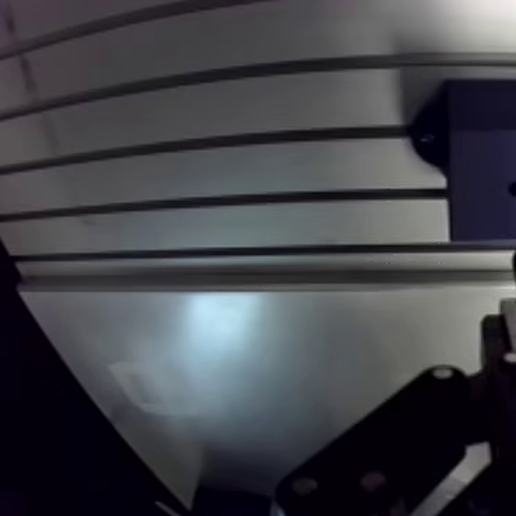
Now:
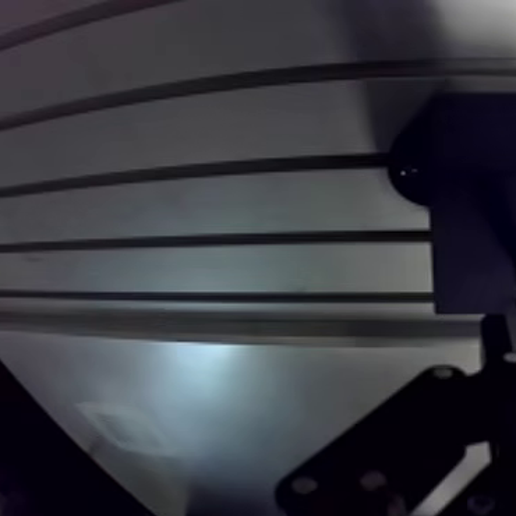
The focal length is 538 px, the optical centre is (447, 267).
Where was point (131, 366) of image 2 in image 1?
[163, 319]
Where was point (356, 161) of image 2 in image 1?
[384, 132]
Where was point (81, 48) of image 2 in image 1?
[161, 35]
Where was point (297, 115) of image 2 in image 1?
[339, 94]
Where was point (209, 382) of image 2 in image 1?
[240, 333]
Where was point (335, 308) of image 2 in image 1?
[357, 259]
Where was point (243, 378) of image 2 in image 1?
[271, 327]
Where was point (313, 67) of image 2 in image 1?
[353, 58]
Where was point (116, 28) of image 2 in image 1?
[194, 21]
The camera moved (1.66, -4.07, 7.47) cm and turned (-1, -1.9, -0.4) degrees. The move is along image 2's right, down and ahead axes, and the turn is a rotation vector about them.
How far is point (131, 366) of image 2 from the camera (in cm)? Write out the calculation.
Same point in image 1: (163, 319)
Lens distortion: too large to triangulate
Depth by eye: about 37.5 cm
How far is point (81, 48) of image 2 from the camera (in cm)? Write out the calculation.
Same point in image 1: (161, 35)
Lens distortion: too large to triangulate
Depth by eye: about 21.0 cm
